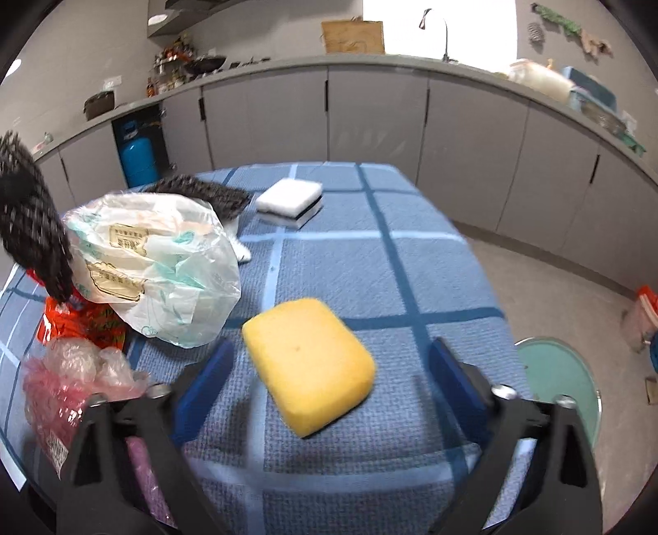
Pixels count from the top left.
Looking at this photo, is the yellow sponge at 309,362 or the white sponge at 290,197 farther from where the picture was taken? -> the white sponge
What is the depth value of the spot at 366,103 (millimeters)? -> 898 mm
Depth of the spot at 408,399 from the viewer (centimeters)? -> 12.9 cm
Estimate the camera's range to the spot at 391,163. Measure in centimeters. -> 104.1 cm
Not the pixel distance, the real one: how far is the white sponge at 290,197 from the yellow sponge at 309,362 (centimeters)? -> 18.6 cm
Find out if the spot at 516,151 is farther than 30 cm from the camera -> yes
